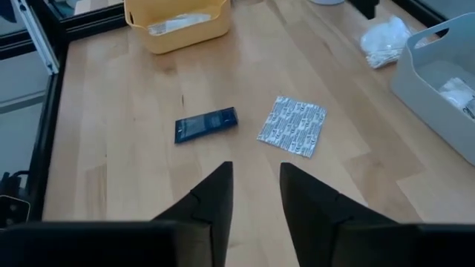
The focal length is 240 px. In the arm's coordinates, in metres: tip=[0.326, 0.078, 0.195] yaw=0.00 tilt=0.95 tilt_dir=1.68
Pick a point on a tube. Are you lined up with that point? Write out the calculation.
Tube: pixel (205, 124)
Spot straight below the gripper: (271, 246)
Gap right in the image: about -0.086 m
Gap up in the image: about 0.169 m
Image right, in the arm's axes = (cos(yaw), sin(yaw)) = (cos(0.00), sin(0.00)) = (1.000, 0.000)
Image up, in the arm's axes = (-sin(yaw), cos(yaw)) = (0.000, 1.000)
Move = gap right * image right + gap up * image up = -0.086 * (1.000, 0.000) + 0.169 * (0.000, 1.000) = (-0.086, 0.169) m
Target = tip + move = (0.326, 0.078) + (-0.086, 0.169) = (0.240, 0.247) m
Distance to move = sqrt((-0.086)^2 + 0.169^2) = 0.190 m
Lined up (within 0.02 m)? 0.190 >= 0.02, so no
